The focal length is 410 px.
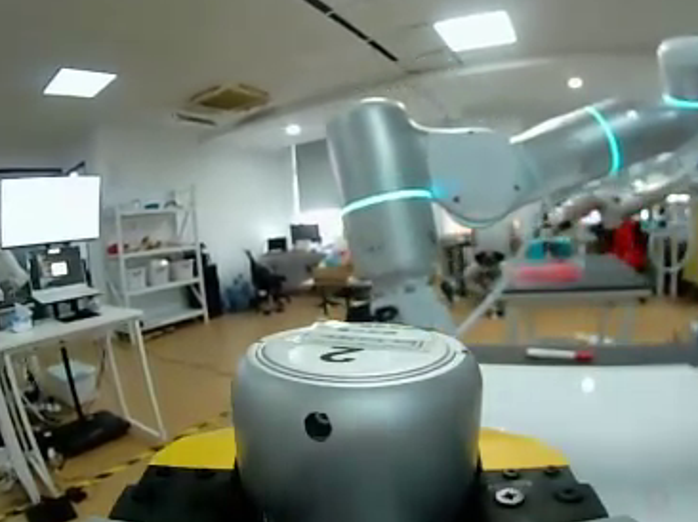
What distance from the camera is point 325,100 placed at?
4433 mm

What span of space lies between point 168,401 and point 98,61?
279.0cm

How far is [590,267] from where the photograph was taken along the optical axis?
6.011 feet

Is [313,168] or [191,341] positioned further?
[313,168]

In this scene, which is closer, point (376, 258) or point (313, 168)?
point (376, 258)

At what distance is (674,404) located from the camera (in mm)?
429

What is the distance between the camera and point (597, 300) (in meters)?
1.367

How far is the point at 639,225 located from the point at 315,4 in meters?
3.921

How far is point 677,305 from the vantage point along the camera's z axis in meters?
3.232

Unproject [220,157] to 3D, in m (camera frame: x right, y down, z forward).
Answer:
(-1.894, -1.515, 5.583)

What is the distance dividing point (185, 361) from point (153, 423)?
1275 mm

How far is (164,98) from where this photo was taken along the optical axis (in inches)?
150.18

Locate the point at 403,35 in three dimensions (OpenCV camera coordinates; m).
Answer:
(0.445, -1.920, 3.028)

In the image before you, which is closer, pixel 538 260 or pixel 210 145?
pixel 538 260

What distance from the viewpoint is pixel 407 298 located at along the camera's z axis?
0.394 m

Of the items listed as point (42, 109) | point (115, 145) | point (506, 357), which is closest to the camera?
point (506, 357)

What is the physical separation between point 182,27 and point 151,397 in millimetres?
2523

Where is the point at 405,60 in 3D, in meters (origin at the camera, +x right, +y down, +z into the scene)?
(0.532, -1.957, 3.559)

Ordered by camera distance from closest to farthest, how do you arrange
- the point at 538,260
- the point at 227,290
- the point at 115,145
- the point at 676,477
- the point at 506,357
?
the point at 676,477 < the point at 506,357 < the point at 538,260 < the point at 115,145 < the point at 227,290

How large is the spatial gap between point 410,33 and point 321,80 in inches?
52.22

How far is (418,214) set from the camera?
395 millimetres

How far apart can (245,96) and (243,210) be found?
214.2cm

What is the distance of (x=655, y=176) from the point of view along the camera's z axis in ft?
4.045
